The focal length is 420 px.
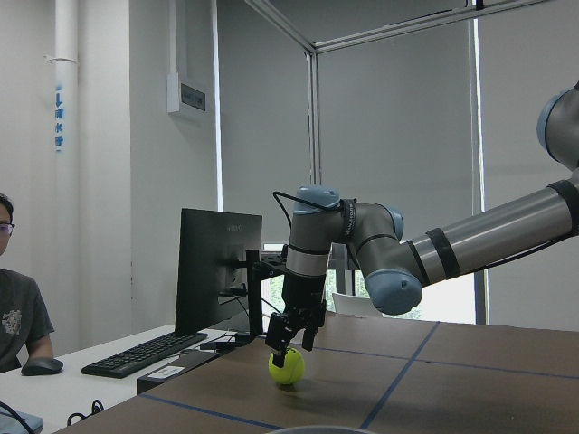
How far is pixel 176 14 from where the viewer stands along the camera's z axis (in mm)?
2711

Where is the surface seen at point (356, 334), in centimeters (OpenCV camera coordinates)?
(17.9, 31.0, 112.0)

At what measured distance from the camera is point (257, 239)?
147.4cm

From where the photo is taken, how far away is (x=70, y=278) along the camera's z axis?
237.0cm

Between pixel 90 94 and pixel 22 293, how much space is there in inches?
53.01

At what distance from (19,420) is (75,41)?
8.053 feet

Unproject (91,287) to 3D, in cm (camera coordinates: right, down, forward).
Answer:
(-113.5, 39.3, 240.9)

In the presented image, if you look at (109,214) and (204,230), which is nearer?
(204,230)

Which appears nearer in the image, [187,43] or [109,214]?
[109,214]

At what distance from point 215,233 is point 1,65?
213.9 cm

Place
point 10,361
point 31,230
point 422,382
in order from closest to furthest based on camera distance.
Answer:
1. point 422,382
2. point 10,361
3. point 31,230

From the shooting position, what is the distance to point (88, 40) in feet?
8.17

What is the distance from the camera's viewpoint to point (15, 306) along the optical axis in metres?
1.56

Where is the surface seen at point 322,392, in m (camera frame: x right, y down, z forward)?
(0.058, 0.305, 0.736)

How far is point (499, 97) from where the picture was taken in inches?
92.19

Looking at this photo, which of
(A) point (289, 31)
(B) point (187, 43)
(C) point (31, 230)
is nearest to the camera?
(A) point (289, 31)

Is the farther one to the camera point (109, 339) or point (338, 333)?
point (109, 339)

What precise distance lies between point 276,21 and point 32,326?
1.43 m

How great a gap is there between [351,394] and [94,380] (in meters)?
0.74

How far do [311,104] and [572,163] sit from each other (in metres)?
0.97

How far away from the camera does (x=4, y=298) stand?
5.048ft

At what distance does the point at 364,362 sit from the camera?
35.36 inches

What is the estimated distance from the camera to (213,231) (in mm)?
1165
